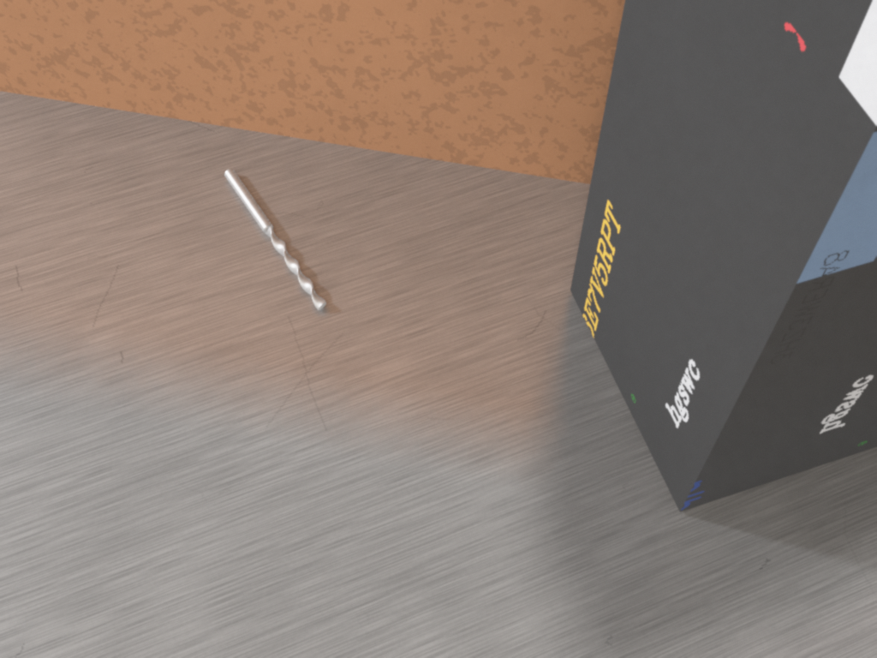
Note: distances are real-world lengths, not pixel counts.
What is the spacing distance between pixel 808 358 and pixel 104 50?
0.674 feet

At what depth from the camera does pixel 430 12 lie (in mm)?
249

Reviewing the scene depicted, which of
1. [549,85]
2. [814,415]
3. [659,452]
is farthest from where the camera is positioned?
[549,85]

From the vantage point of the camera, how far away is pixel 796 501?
0.237 m

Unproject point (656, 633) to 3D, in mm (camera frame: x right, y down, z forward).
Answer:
(47, 66, 220)

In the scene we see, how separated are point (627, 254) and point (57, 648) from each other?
0.488 feet

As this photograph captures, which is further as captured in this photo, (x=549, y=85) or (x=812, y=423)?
(x=549, y=85)

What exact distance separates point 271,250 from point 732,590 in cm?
14.4

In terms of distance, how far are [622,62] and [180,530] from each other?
140 millimetres

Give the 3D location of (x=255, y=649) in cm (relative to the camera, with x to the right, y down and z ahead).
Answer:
(-3.9, 6.8, 21.8)

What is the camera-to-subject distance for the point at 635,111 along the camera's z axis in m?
0.198

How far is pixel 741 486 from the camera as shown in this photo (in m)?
0.234

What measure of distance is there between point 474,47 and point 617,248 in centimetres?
6.7

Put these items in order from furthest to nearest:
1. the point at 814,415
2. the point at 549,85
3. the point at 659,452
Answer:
the point at 549,85 → the point at 659,452 → the point at 814,415

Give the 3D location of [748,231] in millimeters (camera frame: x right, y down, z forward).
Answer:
(51, -16, 168)

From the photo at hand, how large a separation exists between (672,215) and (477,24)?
3.29 inches

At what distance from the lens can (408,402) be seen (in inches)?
9.87

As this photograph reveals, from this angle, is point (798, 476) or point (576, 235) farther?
point (576, 235)

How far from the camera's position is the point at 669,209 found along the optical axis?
195 mm

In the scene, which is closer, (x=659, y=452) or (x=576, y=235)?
(x=659, y=452)

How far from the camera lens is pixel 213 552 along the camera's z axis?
23.0cm

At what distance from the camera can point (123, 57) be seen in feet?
0.935

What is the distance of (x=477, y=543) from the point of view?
0.231 metres
